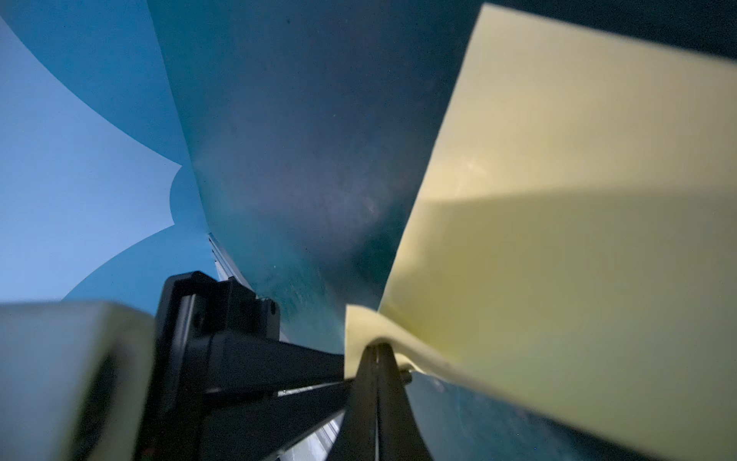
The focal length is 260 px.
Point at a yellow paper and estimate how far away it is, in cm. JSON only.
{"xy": [582, 183], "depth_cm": 5.6}
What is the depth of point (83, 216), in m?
0.500
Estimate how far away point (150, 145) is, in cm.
53.6
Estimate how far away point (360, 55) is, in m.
0.097
